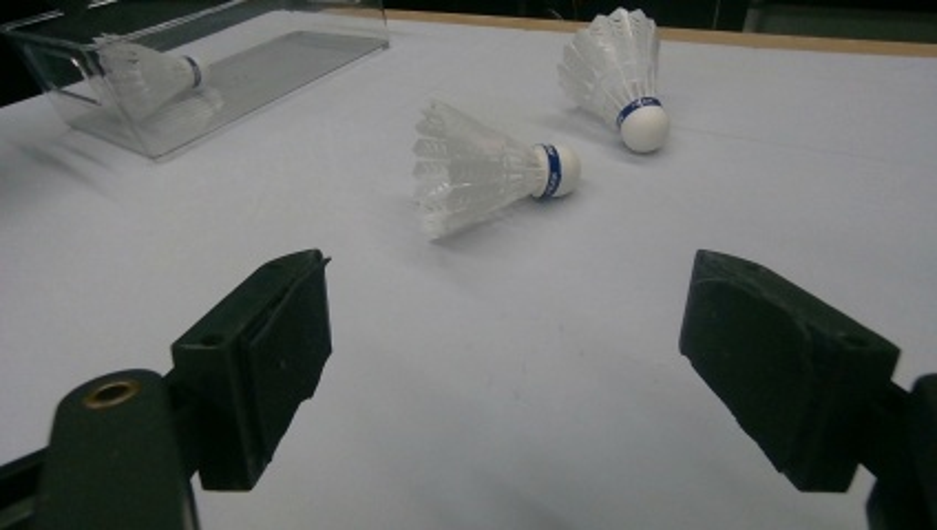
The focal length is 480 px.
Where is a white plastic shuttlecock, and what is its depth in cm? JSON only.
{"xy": [151, 76], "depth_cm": 30.5}
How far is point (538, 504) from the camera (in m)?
0.135
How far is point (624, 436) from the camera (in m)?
0.147
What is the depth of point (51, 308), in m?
0.222
